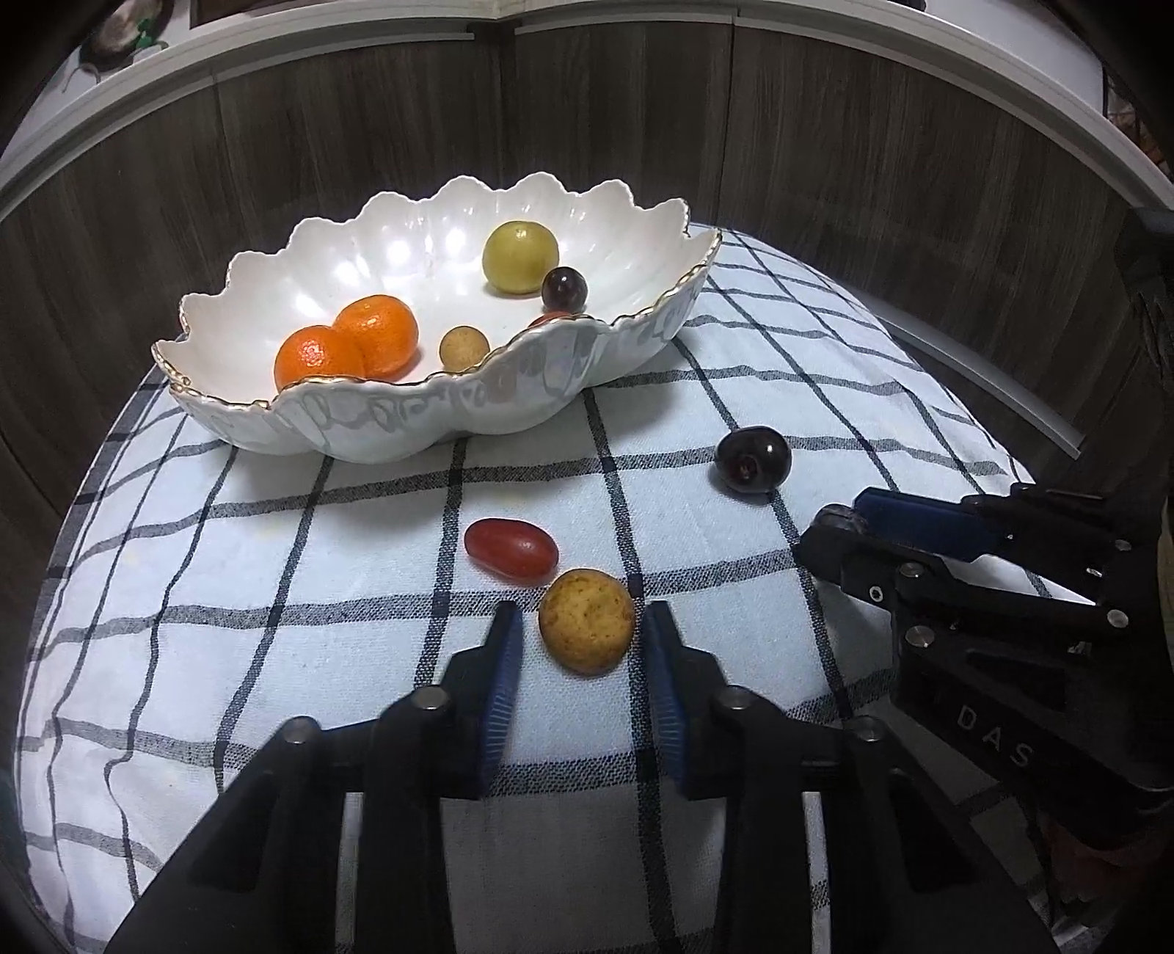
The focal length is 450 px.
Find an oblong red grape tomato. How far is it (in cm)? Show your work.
Pixel: (519, 551)
Endpoints: (467, 530), (555, 565)
Span in the image = sqrt((555 - 467)^2 + (565 - 530)^2) = 95 px
Physical span: about 2.9 cm
Distance from the camera = focal length * physical span / span in the image = 450 * 2.9 / 95 = 13.7 cm
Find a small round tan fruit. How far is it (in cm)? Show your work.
Pixel: (585, 610)
Endpoints: (564, 665), (609, 576)
Span in the image = sqrt((609 - 564)^2 + (665 - 576)^2) = 100 px
Physical span: about 2.6 cm
Distance from the camera = focal length * physical span / span in the image = 450 * 2.6 / 100 = 11.7 cm
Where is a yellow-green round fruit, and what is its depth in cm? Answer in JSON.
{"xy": [519, 253], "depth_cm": 22.9}
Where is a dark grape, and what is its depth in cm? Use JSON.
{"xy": [752, 459], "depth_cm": 14.7}
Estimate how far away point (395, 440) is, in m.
0.125
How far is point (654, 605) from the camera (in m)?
0.119
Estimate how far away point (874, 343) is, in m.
0.234
